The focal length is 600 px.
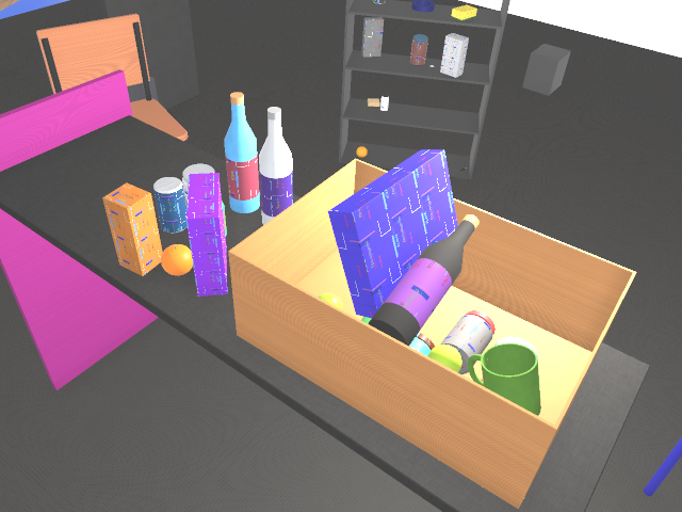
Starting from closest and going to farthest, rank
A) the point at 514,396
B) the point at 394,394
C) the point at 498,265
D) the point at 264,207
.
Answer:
the point at 514,396, the point at 394,394, the point at 498,265, the point at 264,207

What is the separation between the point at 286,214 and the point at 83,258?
523mm

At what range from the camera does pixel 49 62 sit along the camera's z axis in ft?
8.131

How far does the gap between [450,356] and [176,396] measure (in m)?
1.360

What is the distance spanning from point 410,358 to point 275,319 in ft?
0.934

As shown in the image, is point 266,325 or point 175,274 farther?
point 175,274

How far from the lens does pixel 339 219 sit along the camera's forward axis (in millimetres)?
975

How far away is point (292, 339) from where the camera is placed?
3.577 ft

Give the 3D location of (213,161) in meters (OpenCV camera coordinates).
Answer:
(-0.358, -0.265, 1.691)

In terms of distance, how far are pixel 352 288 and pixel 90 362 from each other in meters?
1.522

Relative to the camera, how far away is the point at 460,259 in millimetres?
1063

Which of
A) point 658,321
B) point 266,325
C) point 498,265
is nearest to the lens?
point 266,325

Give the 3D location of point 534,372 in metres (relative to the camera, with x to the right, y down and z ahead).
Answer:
(0.295, 0.178, 0.922)

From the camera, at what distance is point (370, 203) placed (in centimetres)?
97.8

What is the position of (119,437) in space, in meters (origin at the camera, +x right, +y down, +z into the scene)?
(-0.732, 0.602, 1.988)

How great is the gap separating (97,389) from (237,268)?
1.332 metres

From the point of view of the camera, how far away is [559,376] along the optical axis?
3.806 ft

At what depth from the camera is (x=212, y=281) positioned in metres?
1.260

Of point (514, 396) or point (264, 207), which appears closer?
point (514, 396)

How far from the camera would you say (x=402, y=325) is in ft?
3.165

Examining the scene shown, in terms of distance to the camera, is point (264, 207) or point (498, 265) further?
point (264, 207)

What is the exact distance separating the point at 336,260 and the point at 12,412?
1390mm

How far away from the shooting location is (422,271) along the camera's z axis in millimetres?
1024
